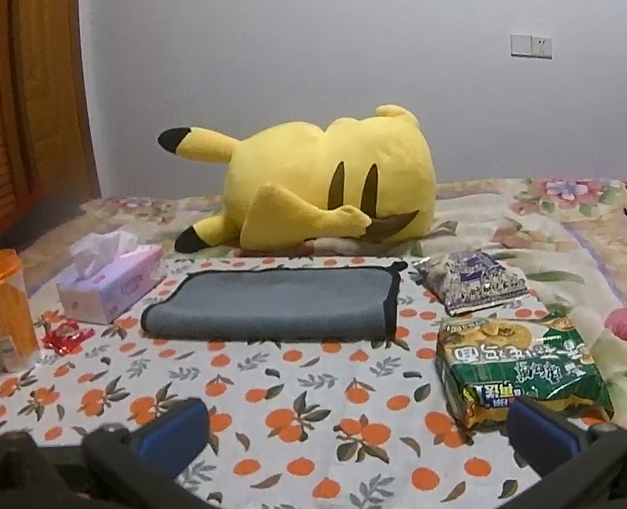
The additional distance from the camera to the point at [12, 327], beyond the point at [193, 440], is 33.2 cm.
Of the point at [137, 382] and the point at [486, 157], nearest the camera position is the point at [137, 382].
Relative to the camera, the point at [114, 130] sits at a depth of 198.3 cm.
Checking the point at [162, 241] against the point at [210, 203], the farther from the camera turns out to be the point at [210, 203].
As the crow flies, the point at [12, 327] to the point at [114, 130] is 178.6 cm.
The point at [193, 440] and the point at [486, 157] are 180.6 cm apart.
